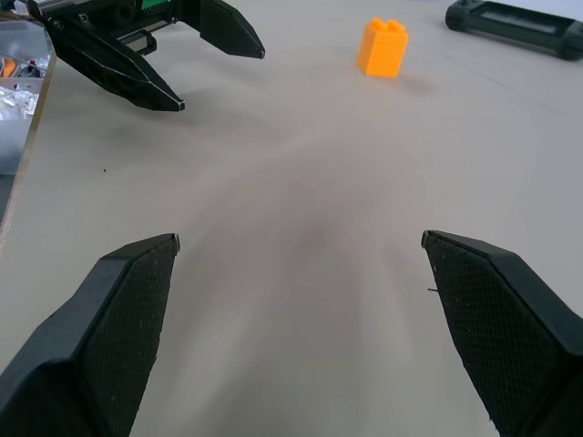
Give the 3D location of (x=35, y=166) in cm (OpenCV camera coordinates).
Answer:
(-11.8, -2.4, 16.7)

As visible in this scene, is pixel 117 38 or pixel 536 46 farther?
pixel 536 46

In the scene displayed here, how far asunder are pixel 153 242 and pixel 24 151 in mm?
131

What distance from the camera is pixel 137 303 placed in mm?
73

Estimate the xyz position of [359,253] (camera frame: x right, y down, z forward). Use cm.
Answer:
(2.8, 1.4, 14.1)

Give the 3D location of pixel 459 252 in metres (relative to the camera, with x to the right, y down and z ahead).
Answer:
(0.041, 0.008, 0.085)

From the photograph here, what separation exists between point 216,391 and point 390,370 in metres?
0.052

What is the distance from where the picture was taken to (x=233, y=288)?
12.4 cm

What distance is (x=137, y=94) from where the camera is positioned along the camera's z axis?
0.188 meters

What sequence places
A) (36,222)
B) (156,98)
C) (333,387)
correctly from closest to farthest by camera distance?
(333,387) → (36,222) → (156,98)

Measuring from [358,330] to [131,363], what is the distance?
0.243ft

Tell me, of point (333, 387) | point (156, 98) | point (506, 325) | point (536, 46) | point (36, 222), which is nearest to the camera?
point (506, 325)

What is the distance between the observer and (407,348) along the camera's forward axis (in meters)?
0.115

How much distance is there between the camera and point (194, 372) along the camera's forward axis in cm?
10.2

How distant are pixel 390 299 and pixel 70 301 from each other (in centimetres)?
10.0

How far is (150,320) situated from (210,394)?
33mm

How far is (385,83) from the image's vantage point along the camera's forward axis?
28.1 centimetres

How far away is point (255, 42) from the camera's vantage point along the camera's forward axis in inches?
8.91

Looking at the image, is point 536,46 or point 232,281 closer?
point 232,281

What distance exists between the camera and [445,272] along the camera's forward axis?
0.092 meters

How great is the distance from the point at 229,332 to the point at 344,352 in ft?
0.121

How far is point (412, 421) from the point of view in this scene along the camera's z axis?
0.096m
